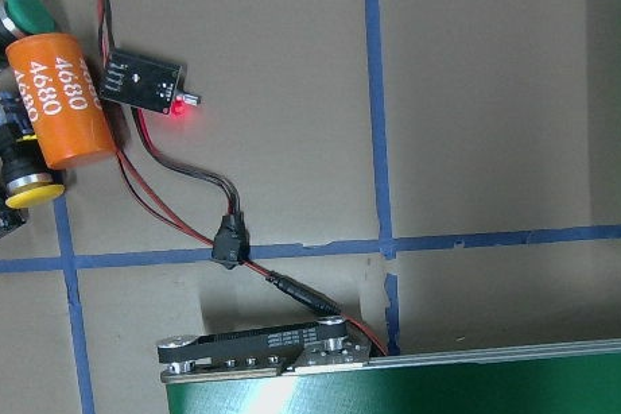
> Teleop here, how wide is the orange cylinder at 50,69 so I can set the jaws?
roughly 5 cm
